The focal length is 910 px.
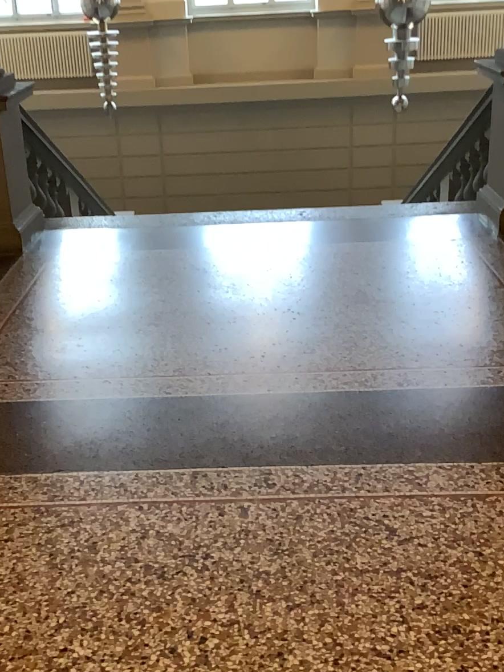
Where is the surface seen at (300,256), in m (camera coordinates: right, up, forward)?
(0.26, 0.43, 4.92)

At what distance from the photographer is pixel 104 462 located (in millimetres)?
2933

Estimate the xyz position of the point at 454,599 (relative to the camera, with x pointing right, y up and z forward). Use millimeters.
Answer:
(498, -647, 2260)

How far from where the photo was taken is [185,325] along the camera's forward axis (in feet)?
13.3

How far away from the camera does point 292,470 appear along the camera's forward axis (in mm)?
2859

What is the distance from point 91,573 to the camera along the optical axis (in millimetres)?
2403

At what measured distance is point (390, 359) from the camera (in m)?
3.64

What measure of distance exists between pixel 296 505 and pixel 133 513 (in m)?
0.48

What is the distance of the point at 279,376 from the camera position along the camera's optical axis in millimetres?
3522

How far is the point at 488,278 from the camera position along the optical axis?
177 inches

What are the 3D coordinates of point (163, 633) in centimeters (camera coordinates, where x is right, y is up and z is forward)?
(-21, -71, 218)

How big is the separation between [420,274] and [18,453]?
92.8 inches

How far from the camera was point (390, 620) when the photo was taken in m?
2.20

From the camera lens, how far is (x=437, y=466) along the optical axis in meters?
2.86
